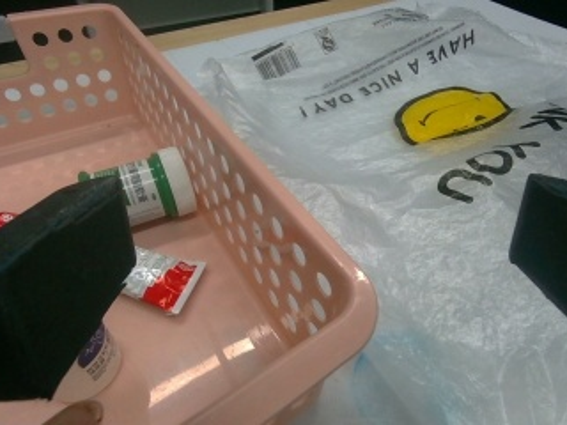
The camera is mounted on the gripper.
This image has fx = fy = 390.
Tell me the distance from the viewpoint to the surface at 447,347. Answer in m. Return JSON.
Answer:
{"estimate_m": 0.186}
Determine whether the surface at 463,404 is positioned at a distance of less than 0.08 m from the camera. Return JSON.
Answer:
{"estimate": false}
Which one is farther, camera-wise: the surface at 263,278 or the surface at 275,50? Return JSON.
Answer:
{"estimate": "surface at 275,50"}
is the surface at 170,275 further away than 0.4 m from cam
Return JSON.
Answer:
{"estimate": false}
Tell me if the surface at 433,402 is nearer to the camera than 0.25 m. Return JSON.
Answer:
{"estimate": true}
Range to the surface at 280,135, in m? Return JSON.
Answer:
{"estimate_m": 0.305}
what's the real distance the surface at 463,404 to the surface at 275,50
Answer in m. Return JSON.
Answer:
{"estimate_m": 0.316}
